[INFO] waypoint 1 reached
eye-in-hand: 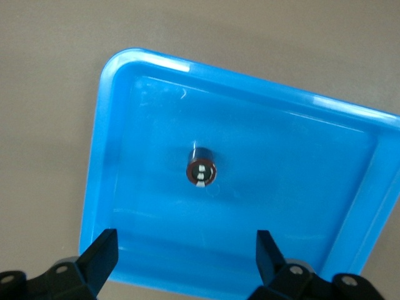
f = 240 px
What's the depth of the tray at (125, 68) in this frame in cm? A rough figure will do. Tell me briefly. 23 cm, roughly.
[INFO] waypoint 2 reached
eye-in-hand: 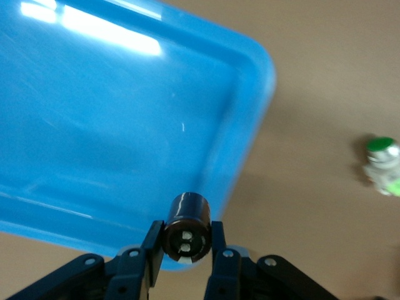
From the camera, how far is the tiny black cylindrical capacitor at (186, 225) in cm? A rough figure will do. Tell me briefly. Maybe 14 cm.
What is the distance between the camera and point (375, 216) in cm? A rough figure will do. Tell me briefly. Estimated at 31 cm.
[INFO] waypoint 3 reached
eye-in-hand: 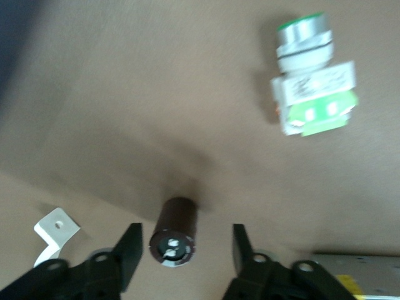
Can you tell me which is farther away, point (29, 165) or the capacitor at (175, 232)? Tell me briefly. Point (29, 165).
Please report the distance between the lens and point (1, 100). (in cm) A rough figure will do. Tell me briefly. 17 cm, roughly.
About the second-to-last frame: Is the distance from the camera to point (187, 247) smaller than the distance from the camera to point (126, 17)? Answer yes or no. Yes.
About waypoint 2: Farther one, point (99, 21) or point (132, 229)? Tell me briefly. Point (132, 229).
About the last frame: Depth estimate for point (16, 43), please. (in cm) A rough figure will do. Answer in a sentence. It's about 16 cm away.
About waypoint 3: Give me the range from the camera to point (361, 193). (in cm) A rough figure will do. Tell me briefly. Estimated at 18 cm.
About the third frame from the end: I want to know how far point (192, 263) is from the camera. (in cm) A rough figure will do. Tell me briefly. Roughly 32 cm from the viewpoint.
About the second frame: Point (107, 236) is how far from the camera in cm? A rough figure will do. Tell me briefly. 28 cm from the camera.
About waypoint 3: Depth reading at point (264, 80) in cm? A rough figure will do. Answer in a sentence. I'd estimate 16 cm.
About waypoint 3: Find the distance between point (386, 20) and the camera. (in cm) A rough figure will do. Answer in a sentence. The depth is 14 cm.
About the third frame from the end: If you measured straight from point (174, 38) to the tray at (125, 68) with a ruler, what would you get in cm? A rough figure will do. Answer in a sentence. I'd say 6 cm.
